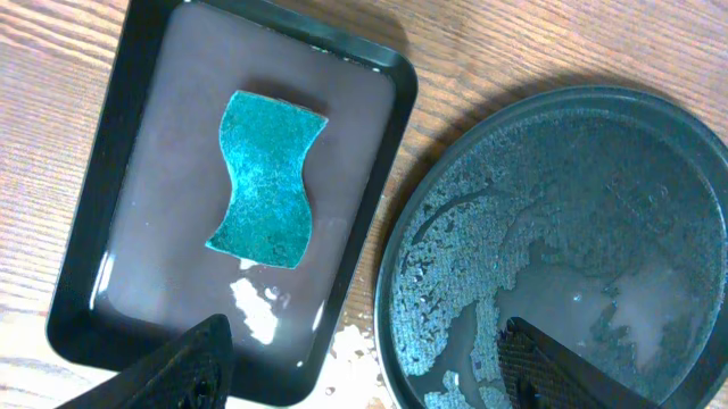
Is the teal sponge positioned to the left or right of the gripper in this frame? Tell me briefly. The teal sponge? left.
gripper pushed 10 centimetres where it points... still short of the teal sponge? yes
